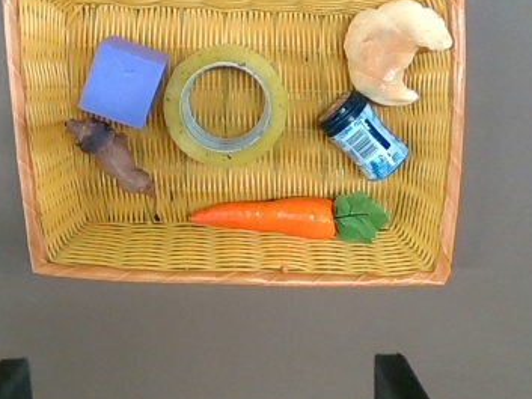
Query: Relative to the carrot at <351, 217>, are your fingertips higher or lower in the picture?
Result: lower
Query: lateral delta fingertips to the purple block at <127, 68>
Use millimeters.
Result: 86 mm left
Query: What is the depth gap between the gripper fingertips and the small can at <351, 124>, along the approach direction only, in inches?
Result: about 14.8 in
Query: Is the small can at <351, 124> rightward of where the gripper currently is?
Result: yes
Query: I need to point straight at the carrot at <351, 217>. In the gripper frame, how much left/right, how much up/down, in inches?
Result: 4.7 in right and 1.9 in down
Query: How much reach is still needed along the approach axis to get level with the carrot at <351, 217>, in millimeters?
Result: about 390 mm
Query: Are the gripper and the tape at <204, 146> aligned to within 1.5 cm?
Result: no
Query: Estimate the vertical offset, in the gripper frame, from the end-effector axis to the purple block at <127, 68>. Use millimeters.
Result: 93 mm up
